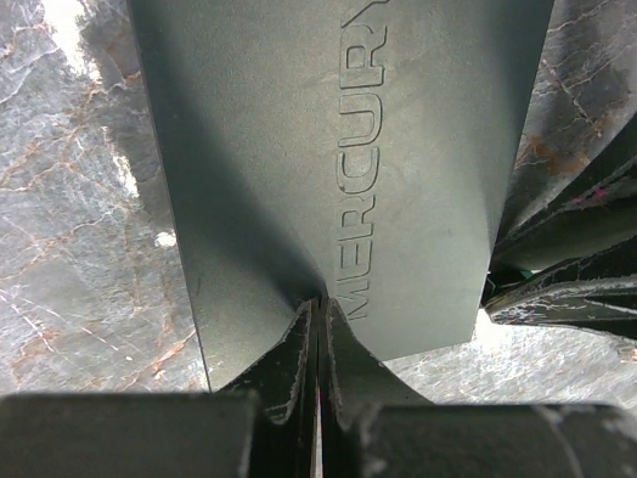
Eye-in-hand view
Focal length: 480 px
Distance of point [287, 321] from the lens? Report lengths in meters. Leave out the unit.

0.150

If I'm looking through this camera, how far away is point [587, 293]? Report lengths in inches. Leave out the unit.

5.8

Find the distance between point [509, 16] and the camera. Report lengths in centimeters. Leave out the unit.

11.6

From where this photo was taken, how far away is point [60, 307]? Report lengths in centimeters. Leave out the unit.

15.4

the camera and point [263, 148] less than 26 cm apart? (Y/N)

Y

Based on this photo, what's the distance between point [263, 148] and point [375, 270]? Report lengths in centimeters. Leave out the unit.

5.5

